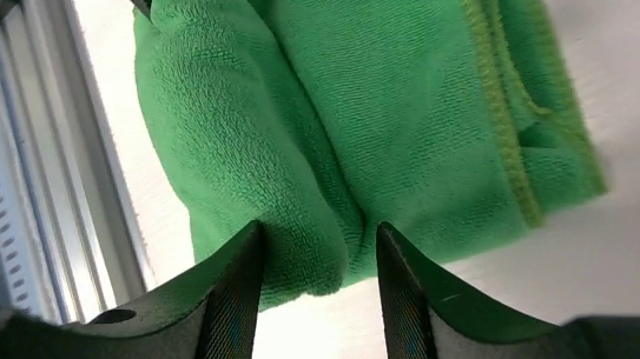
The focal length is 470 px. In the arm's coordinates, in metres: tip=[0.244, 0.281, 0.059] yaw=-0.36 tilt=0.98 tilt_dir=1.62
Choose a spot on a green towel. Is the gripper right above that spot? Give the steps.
Green towel: pixel (391, 67)
Spot straight below the gripper: (317, 222)
Offset right in the image ≈ 0.010 m
Offset up in the image ≈ 0.054 m
Image right, in the arm's axes = (cos(yaw), sin(yaw)) = (cos(-0.36), sin(-0.36)) = (0.936, -0.352)
Image up, in the arm's axes = (-sin(yaw), cos(yaw)) = (0.352, 0.936)
Move = offset right × image right + offset up × image up = 0.010 × (0.936, -0.352) + 0.054 × (0.352, 0.936) = (0.028, 0.047) m
Goal = tip + move = (0.244, 0.281) + (0.028, 0.047) = (0.272, 0.328) m
Distance to move = √(0.028² + 0.047²) = 0.055 m
Lined up (within 0.02 m)? 0.055 ≥ 0.02, so no
